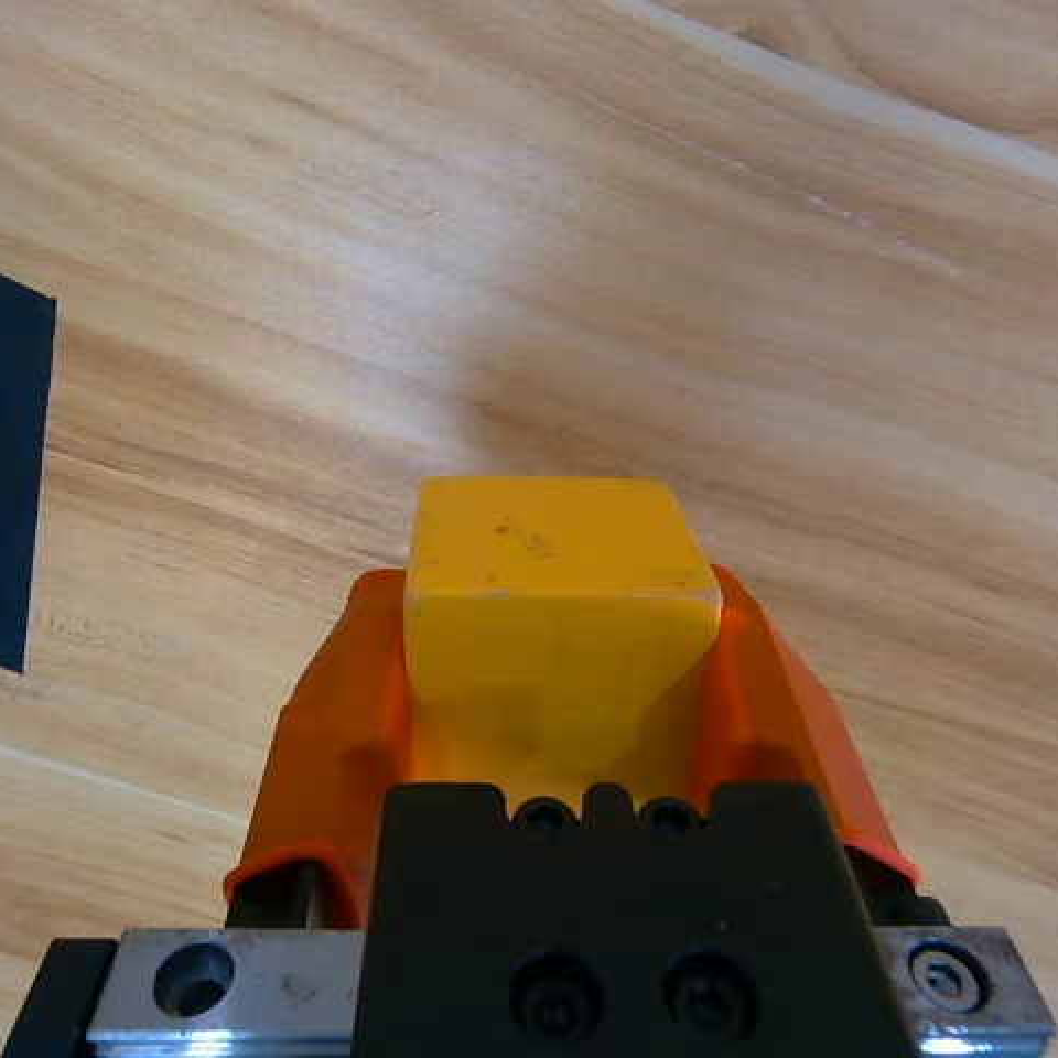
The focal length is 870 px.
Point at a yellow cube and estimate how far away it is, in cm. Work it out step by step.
Pixel: (560, 594)
Opposite edges: (406, 643), (710, 643)
Apparent span = 710 - 406 = 304 px
Real span ≈ 4.2 cm
Distance from the camera = focal length * real span / apparent span = 870 * 4.2 / 304 = 12.0 cm
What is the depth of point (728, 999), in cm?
6.8
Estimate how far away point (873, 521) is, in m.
0.187
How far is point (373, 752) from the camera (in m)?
0.102
